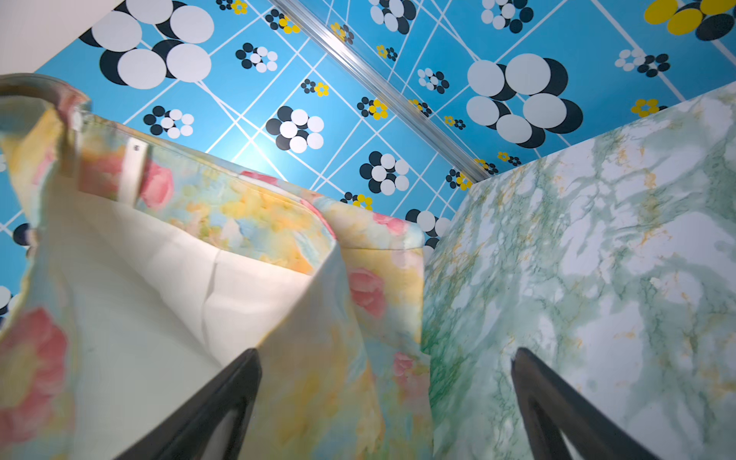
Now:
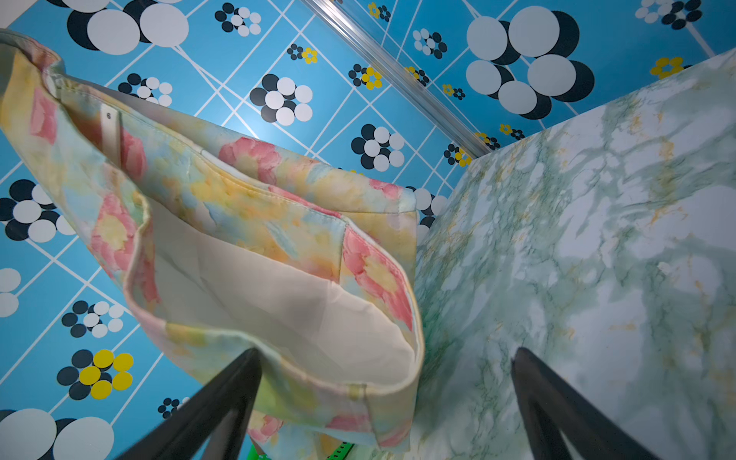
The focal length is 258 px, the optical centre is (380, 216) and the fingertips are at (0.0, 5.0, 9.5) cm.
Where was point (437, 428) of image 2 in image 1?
[458, 440]
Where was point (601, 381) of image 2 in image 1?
[608, 384]
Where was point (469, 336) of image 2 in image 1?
[483, 351]
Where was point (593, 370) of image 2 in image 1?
[601, 375]
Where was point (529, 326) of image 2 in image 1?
[540, 338]
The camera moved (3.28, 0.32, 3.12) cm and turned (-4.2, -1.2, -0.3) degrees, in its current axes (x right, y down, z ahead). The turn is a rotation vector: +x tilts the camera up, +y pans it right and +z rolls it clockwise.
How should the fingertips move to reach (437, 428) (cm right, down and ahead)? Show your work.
Same point in image 1: (458, 440)
Lens distortion: small
Without the rotation = (458, 440) rotated by (4.2, 1.2, 0.3) degrees = (458, 410)
Disparity in x = 458 − 437 = 21 px
Pixels from centre = 458 − 380 = 78 px
Depth = (focal length × move right − pixels from centre × move ahead) / disparity = (258 × 3.28 − 78 × 3.12) / 21 = (846.24 − 243.36) / 21 = 602.88 / 21 = 28.7 cm
Right of the camera ≈ 6.3 cm
Down from the camera ≈ 22.2 cm
Offset = (right, down, depth) − fingertips = (6.3, 22.2, 28.7) − (0.0, 5.0, 9.5) = (6.3, 17.2, 19.2) cm
Would the fingertips close on that exact spot? no
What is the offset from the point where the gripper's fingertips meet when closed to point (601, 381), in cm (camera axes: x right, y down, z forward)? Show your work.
Same point in image 1: (608, 384)
Lens distortion: small
Without the rotation = (608, 384) rotated by (4.2, 1.2, 0.3) degrees = (607, 362)
Disparity in y = 362 − 381 = -19 px
Pixels from centre = 362 − 216 = 146 px
Depth = (focal length × move down − pixels from centre × move ahead) / disparity = (258 × 0.32 − 146 × 3.12) / (-19) = (82.56 − 455.52) / (-19) = -372.96 / (-19) = 19.6 cm
Right of the camera ≈ 16.8 cm
Down from the camera ≈ 11.8 cm
Offset = (right, down, depth) − fingertips = (16.8, 11.8, 19.6) − (0.0, 5.0, 9.5) = (16.8, 6.8, 10.1) cm
Would the fingertips close on that exact spot? no
